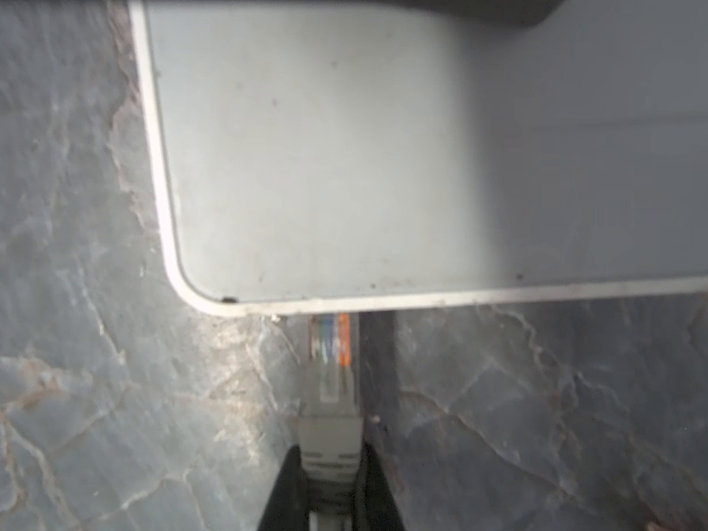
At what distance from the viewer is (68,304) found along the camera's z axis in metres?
0.094

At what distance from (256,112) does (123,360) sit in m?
0.070

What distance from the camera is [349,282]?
7.6 centimetres

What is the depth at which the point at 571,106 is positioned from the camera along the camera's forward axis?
0.071 m

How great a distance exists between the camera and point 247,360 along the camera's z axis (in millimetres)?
96

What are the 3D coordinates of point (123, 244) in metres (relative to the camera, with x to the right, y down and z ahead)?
(-0.056, -0.005, 0.091)

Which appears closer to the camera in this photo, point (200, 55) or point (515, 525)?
point (200, 55)

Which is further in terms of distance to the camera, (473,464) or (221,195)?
(473,464)

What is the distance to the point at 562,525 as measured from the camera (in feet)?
0.337

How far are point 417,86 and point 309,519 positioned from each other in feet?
0.261

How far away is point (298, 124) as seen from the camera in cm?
7.0

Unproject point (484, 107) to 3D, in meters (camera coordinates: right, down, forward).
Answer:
(0.023, -0.027, 0.071)

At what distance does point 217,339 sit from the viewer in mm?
95

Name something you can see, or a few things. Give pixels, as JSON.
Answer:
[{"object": "grey plug", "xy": [329, 368]}]

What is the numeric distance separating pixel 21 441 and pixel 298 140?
110 millimetres

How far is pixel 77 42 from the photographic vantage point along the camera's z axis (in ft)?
0.267
